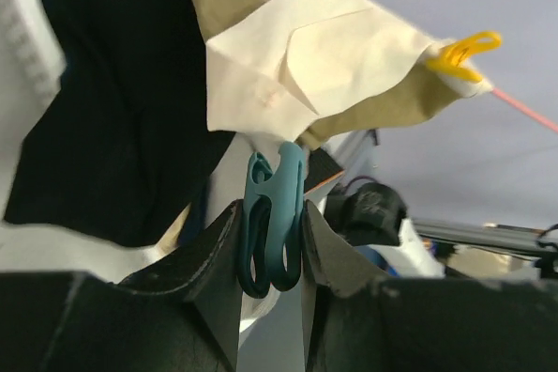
To reach the yellow clip near (460, 51) starting at the teal clip near (273, 204), which would be the wrong way to move in the image, right or left?
Answer:
Left
One statement says the yellow clip near (460, 51) is right of the image centre; another says it is left. Which should be rejected, the first or the second?
Answer:
The second
Pulled directly away from the camera, would the teal clip near (273, 204) lead the way ahead of the yellow clip near (460, 51)?
Answer:
No
Reading the image line by line, starting at the top like a page of text, which of the yellow clip near (460, 51) or the teal clip near (273, 204) comes earlier?
Answer:
The yellow clip
